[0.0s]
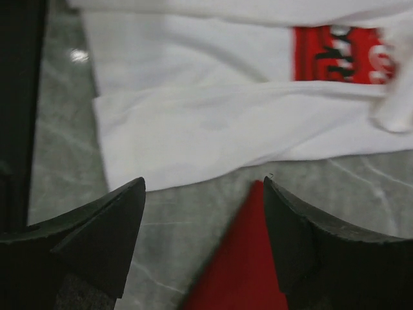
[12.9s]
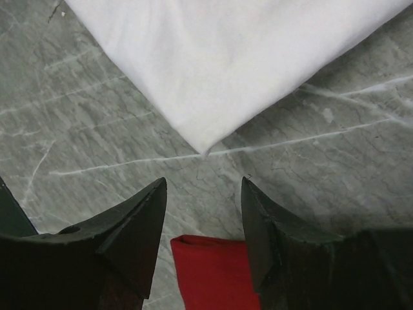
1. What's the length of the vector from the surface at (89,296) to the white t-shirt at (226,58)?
About 4.7 inches.
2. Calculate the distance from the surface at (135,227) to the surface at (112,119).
About 6.4 inches.
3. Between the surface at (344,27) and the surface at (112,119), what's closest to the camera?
The surface at (344,27).
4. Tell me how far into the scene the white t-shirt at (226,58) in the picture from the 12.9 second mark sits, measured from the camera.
About 5.4 inches.
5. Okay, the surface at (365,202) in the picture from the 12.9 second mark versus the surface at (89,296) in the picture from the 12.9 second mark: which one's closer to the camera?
The surface at (89,296) in the picture from the 12.9 second mark.
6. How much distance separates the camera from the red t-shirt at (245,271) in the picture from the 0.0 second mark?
About 11.4 inches.
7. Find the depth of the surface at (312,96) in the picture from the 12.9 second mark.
About 6.1 inches.
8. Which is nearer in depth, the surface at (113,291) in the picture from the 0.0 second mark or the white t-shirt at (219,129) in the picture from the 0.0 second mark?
The surface at (113,291) in the picture from the 0.0 second mark.
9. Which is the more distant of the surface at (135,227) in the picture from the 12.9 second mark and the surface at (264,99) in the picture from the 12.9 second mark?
The surface at (264,99) in the picture from the 12.9 second mark.
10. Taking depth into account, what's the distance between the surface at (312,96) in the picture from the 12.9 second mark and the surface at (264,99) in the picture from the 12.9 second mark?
About 1.7 inches.
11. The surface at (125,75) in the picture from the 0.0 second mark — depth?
About 9.7 inches.
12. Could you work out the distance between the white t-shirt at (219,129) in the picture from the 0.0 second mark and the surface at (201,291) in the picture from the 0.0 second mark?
About 7.2 inches.
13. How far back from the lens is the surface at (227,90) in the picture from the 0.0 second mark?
About 10.9 inches.
